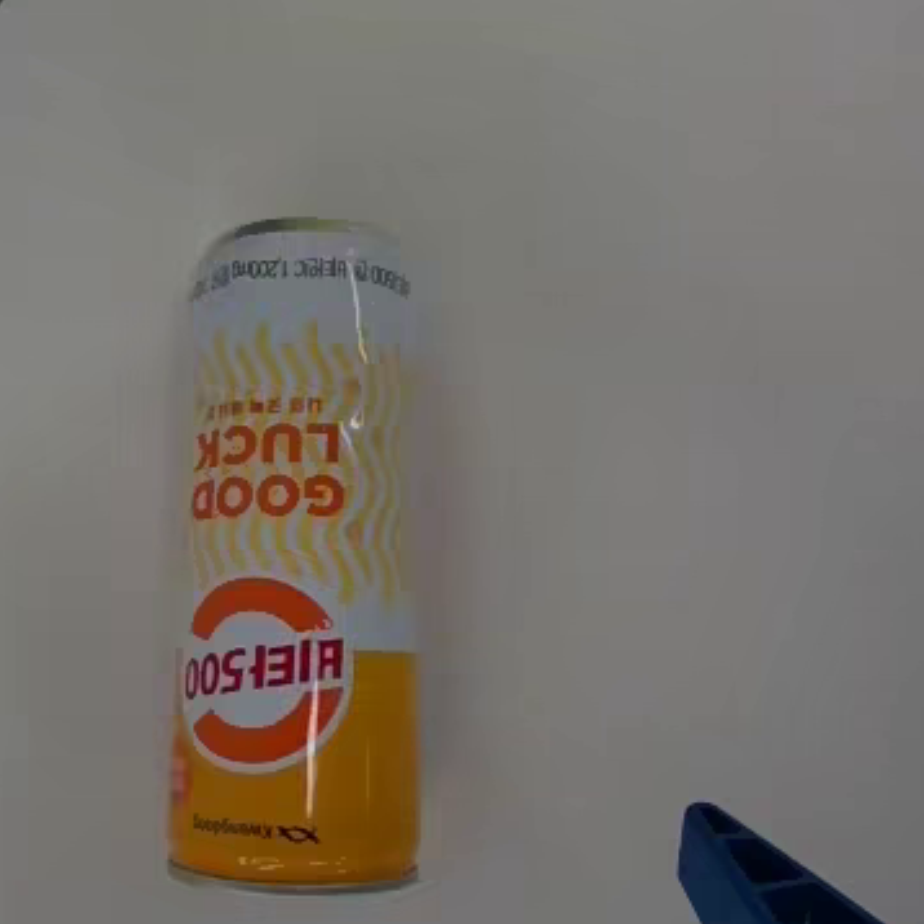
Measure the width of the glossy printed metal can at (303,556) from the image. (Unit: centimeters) 4.5 cm
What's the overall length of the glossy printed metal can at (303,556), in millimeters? 131 mm
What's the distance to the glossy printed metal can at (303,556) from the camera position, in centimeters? 19.4 cm
